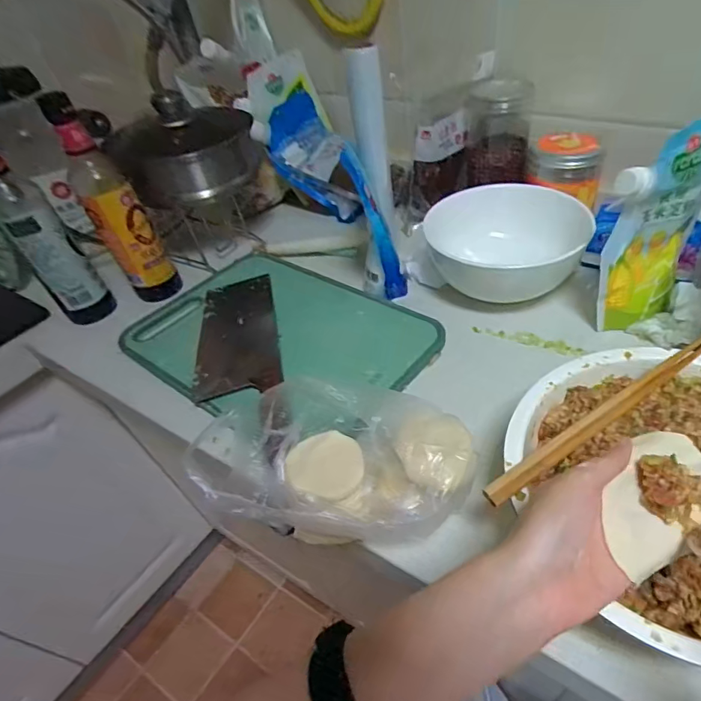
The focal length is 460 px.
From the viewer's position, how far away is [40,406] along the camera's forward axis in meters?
0.711

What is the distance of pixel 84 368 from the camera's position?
71.8 cm

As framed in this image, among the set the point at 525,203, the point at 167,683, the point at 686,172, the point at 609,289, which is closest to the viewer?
the point at 686,172

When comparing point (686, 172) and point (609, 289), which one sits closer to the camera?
point (686, 172)

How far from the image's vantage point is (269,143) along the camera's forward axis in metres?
0.797

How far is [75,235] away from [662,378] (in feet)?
2.349

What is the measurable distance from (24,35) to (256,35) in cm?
33.3

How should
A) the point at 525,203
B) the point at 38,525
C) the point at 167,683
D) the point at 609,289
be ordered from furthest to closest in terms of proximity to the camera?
the point at 167,683, the point at 38,525, the point at 525,203, the point at 609,289

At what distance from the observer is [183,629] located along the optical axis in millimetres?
1054

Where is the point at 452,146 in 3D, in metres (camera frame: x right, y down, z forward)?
(0.149, -0.282, 0.658)

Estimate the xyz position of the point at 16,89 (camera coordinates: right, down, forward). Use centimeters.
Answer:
(-43.7, -34.3, 70.9)

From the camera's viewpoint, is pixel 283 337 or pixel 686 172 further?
pixel 283 337

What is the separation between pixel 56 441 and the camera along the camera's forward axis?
75.3 centimetres

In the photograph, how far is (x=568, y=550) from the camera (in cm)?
20.8

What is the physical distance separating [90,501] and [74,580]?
156mm

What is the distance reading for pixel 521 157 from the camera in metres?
0.643

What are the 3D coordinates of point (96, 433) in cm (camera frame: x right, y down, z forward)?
(-41.1, 14.3, 79.9)

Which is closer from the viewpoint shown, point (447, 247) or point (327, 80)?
point (447, 247)

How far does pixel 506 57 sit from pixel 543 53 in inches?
1.89

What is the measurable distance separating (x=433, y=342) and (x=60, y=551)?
73.9cm

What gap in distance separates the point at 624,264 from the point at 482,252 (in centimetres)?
17.0

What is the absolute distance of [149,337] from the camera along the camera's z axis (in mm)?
629

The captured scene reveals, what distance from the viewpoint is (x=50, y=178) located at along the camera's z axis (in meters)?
0.748
